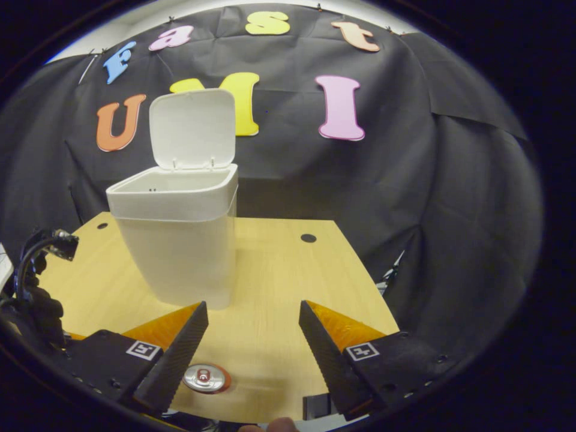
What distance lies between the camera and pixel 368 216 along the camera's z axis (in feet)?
2.46

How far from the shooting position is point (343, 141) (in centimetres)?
61.6

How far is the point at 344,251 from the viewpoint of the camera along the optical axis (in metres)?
0.60

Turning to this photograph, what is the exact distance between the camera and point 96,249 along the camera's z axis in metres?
0.39

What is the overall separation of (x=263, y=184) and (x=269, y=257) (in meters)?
0.30

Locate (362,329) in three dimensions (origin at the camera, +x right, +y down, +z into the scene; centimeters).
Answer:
(5.0, 7.8, 9.3)

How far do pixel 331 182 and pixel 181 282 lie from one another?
2.010ft

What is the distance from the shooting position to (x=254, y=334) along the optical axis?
29.8cm

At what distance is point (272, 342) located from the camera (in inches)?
11.21

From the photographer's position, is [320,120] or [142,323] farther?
[320,120]

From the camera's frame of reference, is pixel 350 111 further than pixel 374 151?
No

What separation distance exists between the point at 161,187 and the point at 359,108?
68.4 centimetres

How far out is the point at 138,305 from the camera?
0.28 m

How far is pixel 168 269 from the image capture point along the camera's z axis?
26.9 centimetres

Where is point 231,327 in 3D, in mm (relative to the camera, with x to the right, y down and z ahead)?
(-102, 251, 305)

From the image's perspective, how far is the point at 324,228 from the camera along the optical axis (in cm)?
72.8

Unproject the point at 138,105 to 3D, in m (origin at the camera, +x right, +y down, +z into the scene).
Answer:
(-0.595, -0.557, 0.481)

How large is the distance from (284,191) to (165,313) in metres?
0.59

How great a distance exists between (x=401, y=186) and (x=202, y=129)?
72.3cm

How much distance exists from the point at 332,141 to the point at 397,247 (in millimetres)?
610

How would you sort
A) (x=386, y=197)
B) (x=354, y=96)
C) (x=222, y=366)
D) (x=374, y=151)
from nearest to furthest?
(x=222, y=366) → (x=354, y=96) → (x=374, y=151) → (x=386, y=197)

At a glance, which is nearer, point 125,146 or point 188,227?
point 188,227

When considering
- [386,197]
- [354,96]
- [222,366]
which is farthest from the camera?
[386,197]
